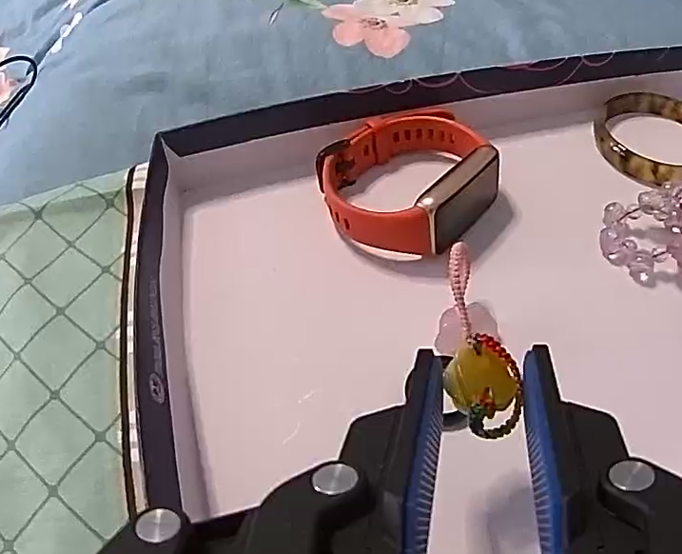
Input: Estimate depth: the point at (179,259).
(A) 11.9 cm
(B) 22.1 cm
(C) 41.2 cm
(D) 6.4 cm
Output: (B) 22.1 cm
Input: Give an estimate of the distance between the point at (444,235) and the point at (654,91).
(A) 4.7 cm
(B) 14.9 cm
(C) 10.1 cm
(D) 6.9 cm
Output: (B) 14.9 cm
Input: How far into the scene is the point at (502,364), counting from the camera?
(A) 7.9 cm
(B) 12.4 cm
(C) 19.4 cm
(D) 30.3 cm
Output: (B) 12.4 cm
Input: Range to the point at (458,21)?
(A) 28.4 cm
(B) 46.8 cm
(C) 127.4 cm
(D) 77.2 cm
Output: (B) 46.8 cm
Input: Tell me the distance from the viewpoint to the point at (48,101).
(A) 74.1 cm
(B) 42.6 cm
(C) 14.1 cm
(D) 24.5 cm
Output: (B) 42.6 cm
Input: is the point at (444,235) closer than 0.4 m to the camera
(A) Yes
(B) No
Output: (A) Yes
